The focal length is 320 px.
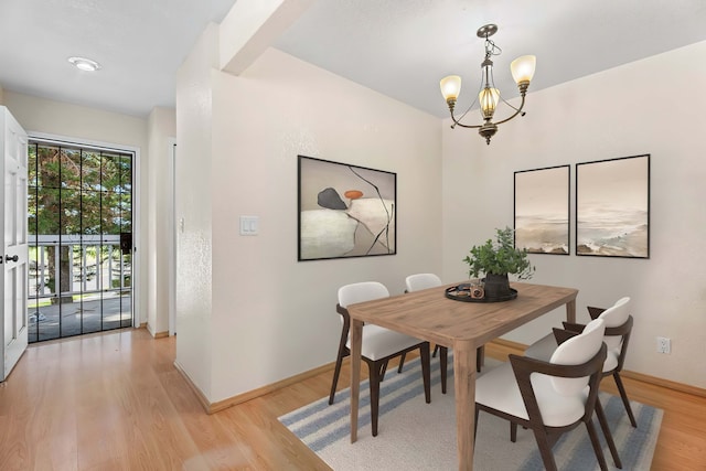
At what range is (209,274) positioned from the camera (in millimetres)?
2129

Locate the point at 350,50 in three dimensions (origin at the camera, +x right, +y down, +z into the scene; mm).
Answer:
(-20, -1365, 2393)

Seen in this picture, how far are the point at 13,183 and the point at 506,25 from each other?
13.3 ft

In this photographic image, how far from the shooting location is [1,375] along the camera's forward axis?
247cm

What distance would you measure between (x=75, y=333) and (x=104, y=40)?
3050 mm

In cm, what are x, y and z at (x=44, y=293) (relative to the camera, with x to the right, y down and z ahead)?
(-380, 72, 400)

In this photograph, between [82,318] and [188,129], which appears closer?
[188,129]

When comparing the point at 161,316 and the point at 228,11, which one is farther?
the point at 161,316

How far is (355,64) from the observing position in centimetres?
260

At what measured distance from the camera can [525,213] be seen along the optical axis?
3146 millimetres

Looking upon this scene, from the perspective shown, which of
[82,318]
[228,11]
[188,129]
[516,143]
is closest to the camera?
[228,11]

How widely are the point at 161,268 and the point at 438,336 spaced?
3.25 m

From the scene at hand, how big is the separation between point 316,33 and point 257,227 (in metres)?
1.38

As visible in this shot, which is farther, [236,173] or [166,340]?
[166,340]

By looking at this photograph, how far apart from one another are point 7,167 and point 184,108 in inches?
59.2

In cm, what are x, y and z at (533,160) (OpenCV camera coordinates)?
(172, -72, 311)

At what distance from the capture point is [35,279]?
3852 mm

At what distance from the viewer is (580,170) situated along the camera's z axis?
281 centimetres

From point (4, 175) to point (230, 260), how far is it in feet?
6.64

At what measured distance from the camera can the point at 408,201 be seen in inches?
135

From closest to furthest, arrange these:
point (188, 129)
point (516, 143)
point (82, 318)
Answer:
point (188, 129), point (516, 143), point (82, 318)

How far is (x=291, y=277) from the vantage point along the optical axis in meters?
2.49

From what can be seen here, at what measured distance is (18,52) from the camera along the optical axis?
2.45 m
